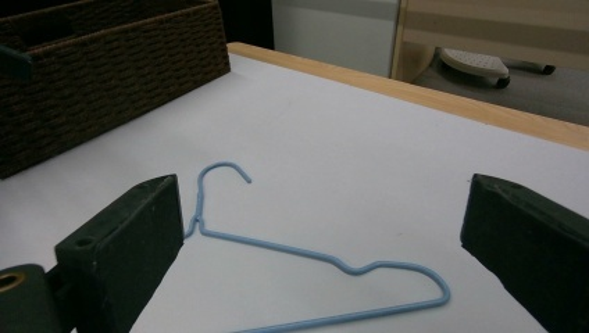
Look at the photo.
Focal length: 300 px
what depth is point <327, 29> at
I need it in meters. 1.555 m
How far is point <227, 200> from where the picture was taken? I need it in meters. 0.312 m
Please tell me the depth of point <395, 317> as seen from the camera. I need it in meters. 0.213 m
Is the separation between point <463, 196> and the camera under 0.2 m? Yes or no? no
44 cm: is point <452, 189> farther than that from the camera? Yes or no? no
